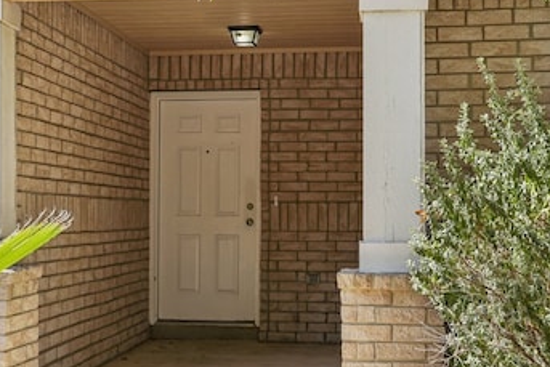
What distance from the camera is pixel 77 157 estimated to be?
7244 millimetres

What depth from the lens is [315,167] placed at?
31.1 ft

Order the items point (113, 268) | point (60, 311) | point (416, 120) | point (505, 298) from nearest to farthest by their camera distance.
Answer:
point (505, 298) → point (416, 120) → point (60, 311) → point (113, 268)

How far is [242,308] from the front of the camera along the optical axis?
959 centimetres

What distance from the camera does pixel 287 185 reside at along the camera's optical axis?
31.1 feet

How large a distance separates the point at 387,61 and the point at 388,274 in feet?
3.69

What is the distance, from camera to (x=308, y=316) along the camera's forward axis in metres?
9.41

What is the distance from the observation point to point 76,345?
725 cm

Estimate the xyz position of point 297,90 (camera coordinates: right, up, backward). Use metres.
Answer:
(0.20, 0.86, -9.46)

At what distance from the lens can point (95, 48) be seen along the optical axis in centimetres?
771

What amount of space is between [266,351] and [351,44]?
2.81 m

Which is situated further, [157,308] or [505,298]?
[157,308]

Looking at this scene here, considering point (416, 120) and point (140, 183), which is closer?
point (416, 120)

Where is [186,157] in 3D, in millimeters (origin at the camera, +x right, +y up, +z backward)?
(-842, 245, -9697)

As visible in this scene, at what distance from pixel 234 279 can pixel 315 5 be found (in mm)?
3218

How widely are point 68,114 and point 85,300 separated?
145cm

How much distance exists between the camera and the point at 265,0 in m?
7.10

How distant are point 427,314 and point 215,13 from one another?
10.5ft

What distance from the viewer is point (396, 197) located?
17.8ft

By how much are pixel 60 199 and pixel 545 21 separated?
3280 mm

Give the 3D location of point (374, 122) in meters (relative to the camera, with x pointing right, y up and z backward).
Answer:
(0.52, 0.32, -5.45)

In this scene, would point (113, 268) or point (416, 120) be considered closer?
point (416, 120)

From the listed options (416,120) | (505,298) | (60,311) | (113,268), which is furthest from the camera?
(113,268)
